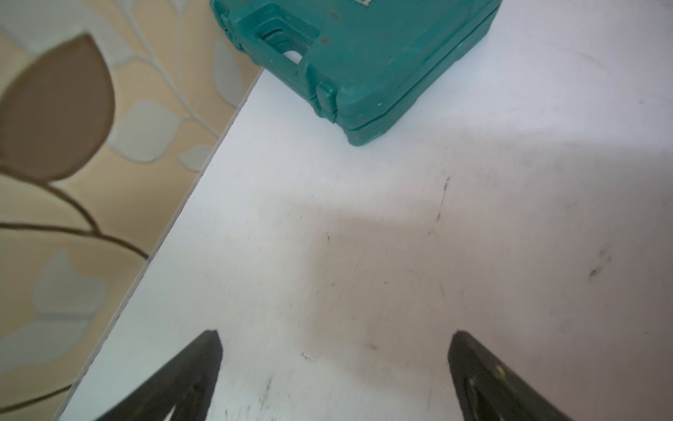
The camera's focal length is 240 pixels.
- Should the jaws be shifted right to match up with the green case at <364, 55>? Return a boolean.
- True
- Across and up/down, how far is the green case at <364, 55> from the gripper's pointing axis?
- 0.021 m right; 0.104 m up.
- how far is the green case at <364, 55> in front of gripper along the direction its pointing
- Roughly 0.137 m.
